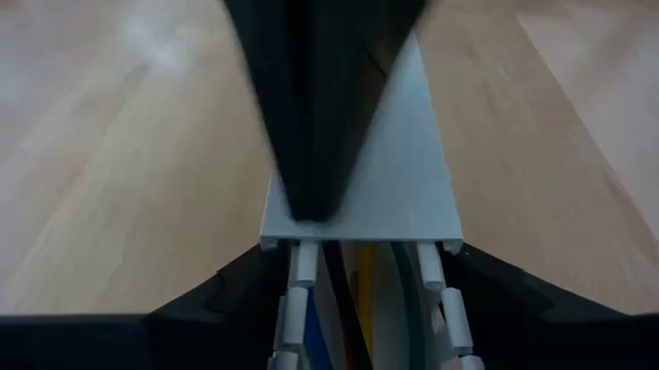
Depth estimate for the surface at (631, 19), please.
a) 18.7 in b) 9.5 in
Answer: b
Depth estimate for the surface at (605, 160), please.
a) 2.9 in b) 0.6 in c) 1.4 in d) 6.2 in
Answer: d
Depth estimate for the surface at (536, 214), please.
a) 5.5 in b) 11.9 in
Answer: a
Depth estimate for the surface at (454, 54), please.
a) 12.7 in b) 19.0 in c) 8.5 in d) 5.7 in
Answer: c
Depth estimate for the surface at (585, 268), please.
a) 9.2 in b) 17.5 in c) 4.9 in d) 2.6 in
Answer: c
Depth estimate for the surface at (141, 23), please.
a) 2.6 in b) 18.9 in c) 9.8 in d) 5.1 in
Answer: c
